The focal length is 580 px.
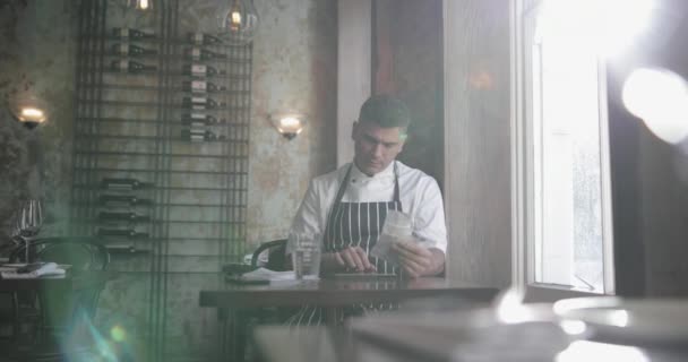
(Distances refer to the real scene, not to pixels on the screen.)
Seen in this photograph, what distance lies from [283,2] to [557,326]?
257 inches

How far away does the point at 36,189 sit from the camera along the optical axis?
5805mm

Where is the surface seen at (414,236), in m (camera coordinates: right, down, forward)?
(0.42, 0.34, 3.46)

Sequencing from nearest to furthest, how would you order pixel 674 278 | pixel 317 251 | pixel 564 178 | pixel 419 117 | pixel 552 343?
1. pixel 552 343
2. pixel 674 278
3. pixel 317 251
4. pixel 564 178
5. pixel 419 117

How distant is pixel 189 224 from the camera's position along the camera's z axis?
6027mm

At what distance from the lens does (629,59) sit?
78.4 inches

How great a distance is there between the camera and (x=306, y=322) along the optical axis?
274 cm

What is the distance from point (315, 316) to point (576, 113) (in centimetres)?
160

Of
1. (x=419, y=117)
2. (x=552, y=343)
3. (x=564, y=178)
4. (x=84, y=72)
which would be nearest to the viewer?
(x=552, y=343)

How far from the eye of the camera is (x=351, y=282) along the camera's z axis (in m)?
2.28

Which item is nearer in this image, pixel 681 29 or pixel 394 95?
pixel 681 29

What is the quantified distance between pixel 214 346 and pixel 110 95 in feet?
9.22

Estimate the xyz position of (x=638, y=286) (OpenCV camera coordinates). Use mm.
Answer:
(969, 348, 1899)

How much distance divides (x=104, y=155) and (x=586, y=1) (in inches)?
194

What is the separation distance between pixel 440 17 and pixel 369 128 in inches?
43.8

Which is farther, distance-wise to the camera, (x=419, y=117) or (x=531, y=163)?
(x=419, y=117)

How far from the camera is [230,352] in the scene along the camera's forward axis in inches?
223

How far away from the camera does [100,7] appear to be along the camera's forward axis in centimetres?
601

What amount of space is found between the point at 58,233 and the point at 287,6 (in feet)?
11.2

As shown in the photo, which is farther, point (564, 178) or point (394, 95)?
point (394, 95)

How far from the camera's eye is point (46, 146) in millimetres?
5844

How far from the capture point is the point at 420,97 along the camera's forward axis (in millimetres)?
4391

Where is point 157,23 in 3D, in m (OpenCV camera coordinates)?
(-1.97, -1.67, 6.11)
